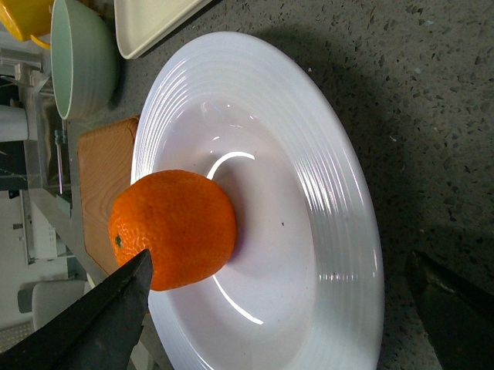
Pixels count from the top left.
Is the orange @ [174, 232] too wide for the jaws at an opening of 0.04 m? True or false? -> true
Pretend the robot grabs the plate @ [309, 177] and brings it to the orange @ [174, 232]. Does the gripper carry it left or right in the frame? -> left
